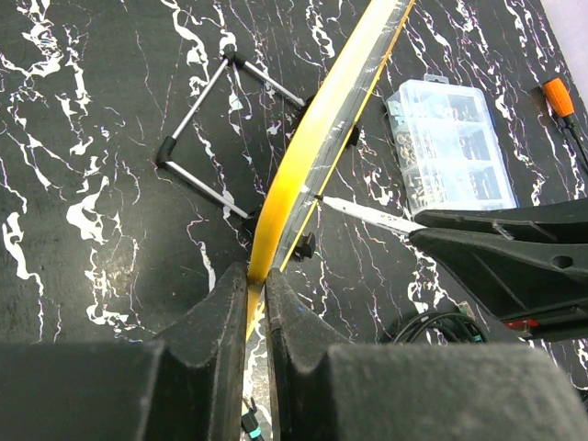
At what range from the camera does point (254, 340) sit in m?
0.352

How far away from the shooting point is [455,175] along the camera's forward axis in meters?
0.490

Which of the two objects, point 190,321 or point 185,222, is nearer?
point 190,321

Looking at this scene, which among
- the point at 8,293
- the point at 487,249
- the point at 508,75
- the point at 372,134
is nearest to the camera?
the point at 487,249

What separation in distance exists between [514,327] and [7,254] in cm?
35.8

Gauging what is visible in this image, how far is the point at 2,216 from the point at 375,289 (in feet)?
1.146

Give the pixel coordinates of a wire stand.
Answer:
(167, 150)

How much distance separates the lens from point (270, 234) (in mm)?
105

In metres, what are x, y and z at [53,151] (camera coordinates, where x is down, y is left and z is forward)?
(-0.057, 0.198, 0.310)

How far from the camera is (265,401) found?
34.3 centimetres

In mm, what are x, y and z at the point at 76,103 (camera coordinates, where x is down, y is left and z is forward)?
(-101, 188, 328)

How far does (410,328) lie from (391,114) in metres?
0.253

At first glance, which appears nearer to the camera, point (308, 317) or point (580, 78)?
point (308, 317)

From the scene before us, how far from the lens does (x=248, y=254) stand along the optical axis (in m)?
0.371

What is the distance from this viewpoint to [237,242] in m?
0.369

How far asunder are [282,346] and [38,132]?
1.069 feet

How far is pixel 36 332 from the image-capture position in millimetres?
274

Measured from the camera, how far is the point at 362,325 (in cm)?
41.1
